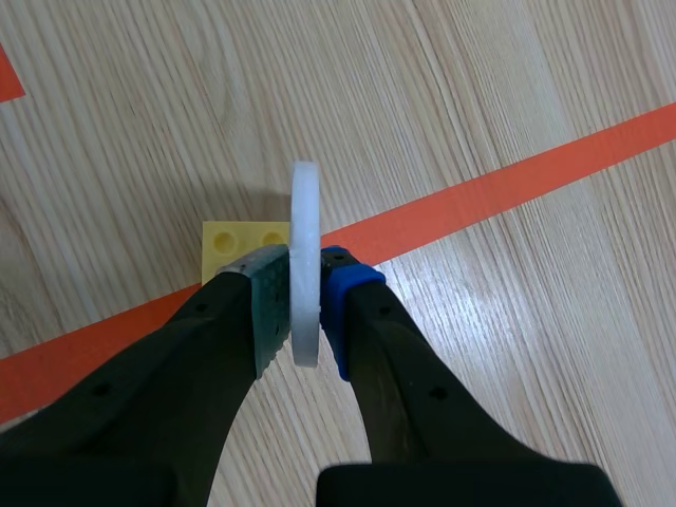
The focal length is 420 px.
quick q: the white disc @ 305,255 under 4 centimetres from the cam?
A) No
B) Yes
A
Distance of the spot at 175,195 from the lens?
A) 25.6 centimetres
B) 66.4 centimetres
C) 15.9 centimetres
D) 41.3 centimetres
C
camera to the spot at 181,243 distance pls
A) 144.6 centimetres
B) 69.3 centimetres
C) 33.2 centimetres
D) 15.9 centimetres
D
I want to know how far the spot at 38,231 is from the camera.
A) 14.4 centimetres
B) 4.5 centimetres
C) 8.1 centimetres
A
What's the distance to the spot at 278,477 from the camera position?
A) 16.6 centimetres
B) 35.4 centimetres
A
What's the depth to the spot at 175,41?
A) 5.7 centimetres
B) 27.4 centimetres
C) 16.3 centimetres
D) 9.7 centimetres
C
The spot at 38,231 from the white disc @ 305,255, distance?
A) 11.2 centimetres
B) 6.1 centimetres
A
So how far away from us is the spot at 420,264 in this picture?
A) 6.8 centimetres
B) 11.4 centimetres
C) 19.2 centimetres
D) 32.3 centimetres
C
